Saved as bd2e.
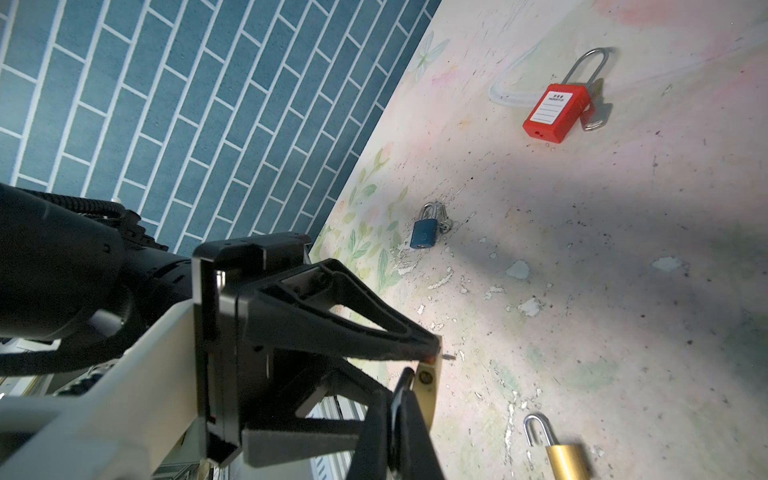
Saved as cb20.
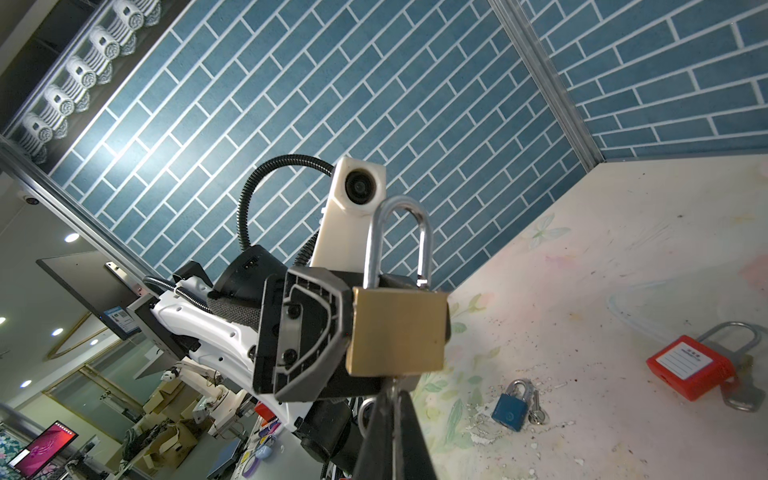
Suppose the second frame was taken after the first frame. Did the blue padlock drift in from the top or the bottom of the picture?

the top

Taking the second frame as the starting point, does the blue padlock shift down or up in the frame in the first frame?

up

